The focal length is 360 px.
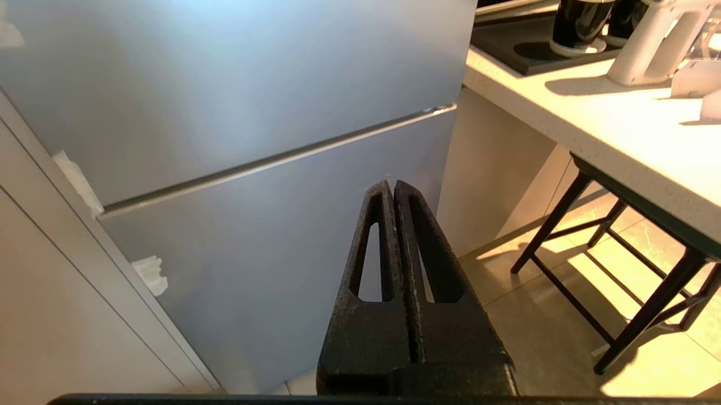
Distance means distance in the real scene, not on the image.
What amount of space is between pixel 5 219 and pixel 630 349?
1.599 metres

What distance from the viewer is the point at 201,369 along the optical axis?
0.950 meters

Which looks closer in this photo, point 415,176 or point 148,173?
point 148,173

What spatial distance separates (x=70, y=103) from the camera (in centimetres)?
39.2

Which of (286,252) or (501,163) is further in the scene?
(501,163)

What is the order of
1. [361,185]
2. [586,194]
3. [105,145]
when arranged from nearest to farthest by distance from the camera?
[105,145] < [361,185] < [586,194]

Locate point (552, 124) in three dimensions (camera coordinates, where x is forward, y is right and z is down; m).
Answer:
(0.560, 0.293, -0.121)

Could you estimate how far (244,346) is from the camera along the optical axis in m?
0.837

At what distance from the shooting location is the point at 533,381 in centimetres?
108.9

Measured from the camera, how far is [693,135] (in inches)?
19.98

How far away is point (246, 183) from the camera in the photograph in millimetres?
564

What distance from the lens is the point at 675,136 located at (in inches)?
20.01

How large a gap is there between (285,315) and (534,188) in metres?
0.909

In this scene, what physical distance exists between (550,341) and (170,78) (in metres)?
1.274

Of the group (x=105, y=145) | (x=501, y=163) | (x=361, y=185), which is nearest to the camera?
(x=105, y=145)

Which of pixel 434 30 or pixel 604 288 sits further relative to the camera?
pixel 604 288

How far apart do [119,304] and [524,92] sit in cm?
83.8

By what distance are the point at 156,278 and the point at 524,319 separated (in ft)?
3.682

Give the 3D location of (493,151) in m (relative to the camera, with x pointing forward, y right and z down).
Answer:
(0.959, 0.345, -0.137)

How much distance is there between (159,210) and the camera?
52.2 cm

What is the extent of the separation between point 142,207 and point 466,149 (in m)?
0.697

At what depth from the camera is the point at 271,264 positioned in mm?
704

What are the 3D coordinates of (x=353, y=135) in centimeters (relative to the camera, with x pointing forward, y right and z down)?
(61.6, -1.7, -11.4)
